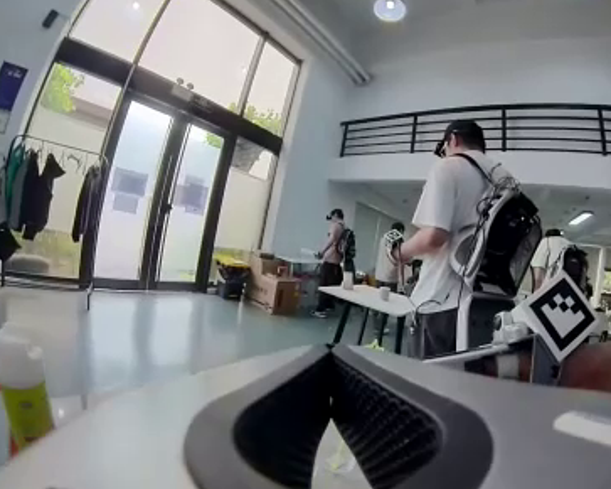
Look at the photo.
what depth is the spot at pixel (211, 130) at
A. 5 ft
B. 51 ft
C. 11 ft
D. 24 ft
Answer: C
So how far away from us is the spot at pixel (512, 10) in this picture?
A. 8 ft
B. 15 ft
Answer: A
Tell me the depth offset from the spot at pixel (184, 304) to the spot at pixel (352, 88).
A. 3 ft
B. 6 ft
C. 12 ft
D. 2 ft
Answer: B
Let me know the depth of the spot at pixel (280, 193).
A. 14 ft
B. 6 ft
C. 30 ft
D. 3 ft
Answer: A
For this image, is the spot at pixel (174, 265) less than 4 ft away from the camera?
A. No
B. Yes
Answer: A
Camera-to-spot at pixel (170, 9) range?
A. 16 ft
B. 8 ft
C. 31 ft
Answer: B
